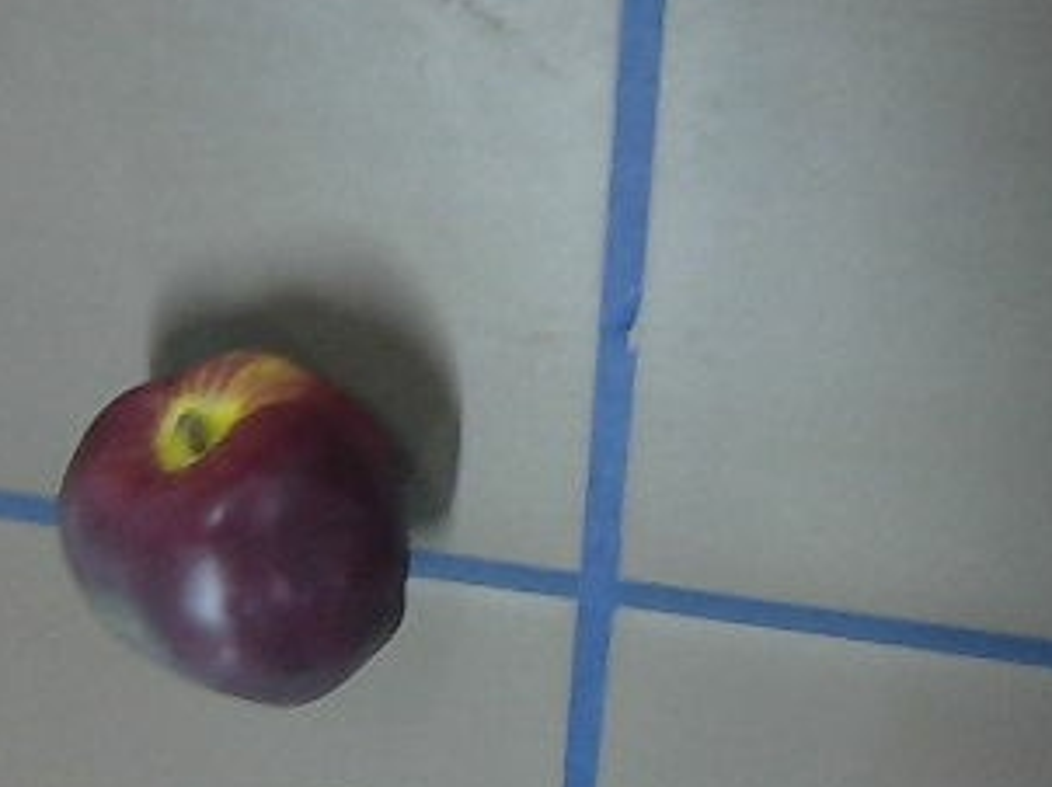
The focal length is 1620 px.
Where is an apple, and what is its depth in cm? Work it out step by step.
Position in the image: (231, 517)
Edges: (81, 440), (402, 600)
Size in pixels = √((402 − 81)² + (600 − 440)²) = 359 px
Actual size ≈ 8.2 cm
Depth = focal length × actual size / size in pixels = 1620 × 8.2 / 359 = 37.0 cm
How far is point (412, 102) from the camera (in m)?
0.38
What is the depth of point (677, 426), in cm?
41.1
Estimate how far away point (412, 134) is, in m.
0.38
